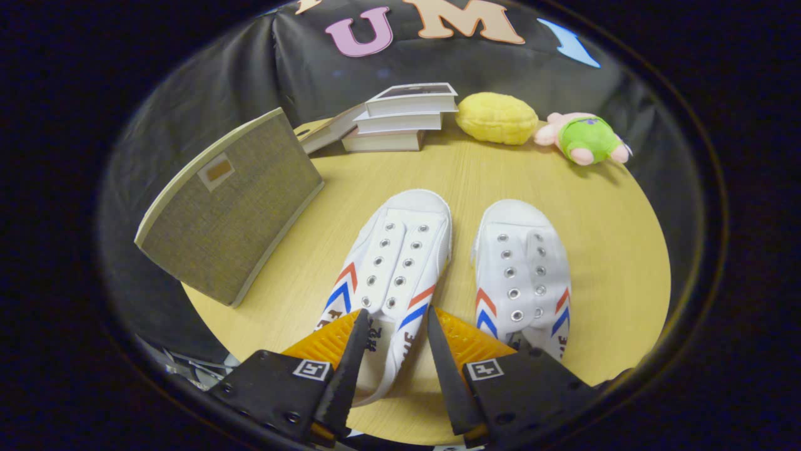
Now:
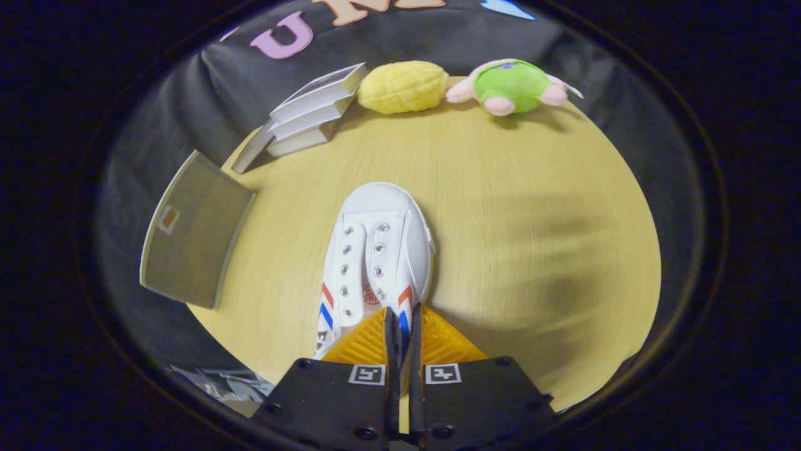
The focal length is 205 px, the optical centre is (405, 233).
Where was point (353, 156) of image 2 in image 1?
[455, 170]
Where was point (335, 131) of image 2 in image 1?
[424, 142]
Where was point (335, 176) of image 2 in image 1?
[437, 185]
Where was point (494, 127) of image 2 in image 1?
[570, 173]
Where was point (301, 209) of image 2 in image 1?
hidden
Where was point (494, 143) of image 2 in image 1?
[575, 187]
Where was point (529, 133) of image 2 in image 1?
[595, 183]
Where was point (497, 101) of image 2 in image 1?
[583, 152]
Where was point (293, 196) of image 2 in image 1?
[383, 195]
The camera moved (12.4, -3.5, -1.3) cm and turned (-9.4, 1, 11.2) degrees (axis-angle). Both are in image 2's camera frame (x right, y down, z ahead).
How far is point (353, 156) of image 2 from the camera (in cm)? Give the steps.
In image 1: (455, 170)
Lens distortion: too large to triangulate
Depth by eye ≈ 28.7 cm
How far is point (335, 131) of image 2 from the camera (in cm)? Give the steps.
In image 1: (424, 142)
Lens distortion: too large to triangulate
Depth by eye ≈ 33.8 cm
